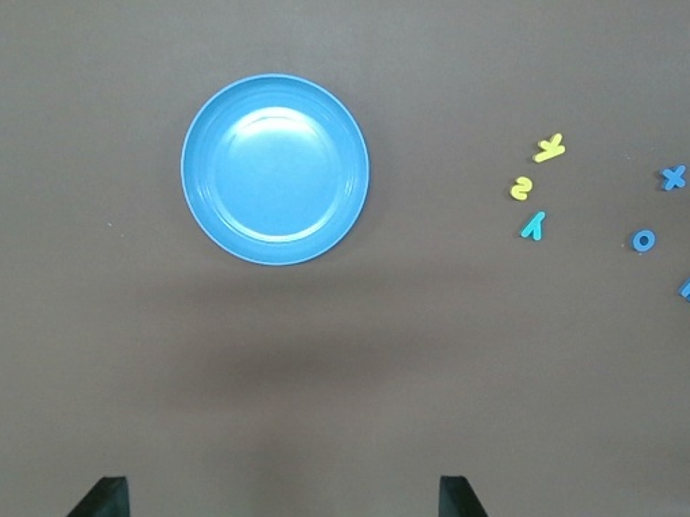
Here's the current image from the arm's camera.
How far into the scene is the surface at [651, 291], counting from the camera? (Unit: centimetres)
63.9
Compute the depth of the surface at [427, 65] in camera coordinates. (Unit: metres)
0.571
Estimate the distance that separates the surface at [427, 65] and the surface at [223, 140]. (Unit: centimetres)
22.9
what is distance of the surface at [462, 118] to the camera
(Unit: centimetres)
58.5
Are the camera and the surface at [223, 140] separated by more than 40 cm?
Yes
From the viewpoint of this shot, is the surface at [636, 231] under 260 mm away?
No
